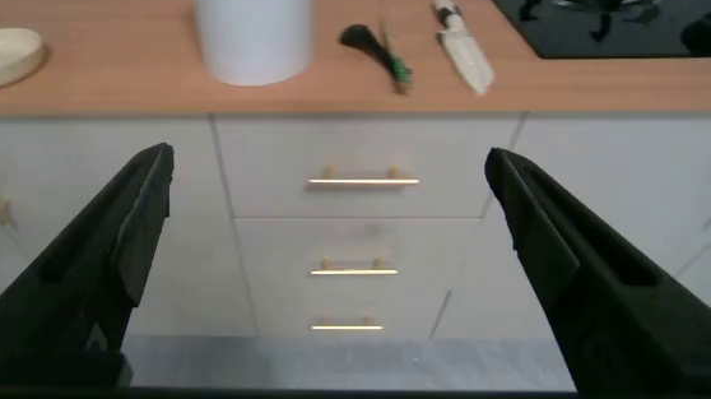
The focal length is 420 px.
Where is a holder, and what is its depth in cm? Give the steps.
Position in the image: (250, 8)
Edge pixels: (196, 13), (311, 13)
Apparent size = 311 - 196 = 115 px
Actual size ≈ 12.4 cm
Distance from the camera = focal length × actual size / apparent size = 420 × 12.4 / 115 = 45.3 cm
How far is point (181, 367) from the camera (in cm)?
93.3
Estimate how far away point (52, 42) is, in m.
0.561
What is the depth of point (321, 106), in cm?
46.1
